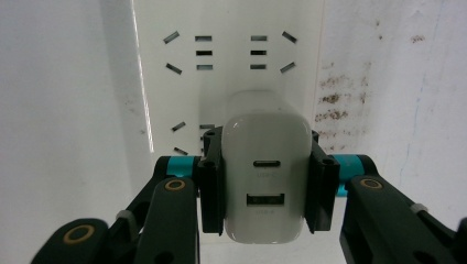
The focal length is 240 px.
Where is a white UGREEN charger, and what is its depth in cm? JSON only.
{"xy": [267, 132], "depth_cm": 8.0}
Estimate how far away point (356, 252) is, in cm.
6.7
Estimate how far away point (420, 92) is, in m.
0.153
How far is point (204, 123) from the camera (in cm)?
12.1
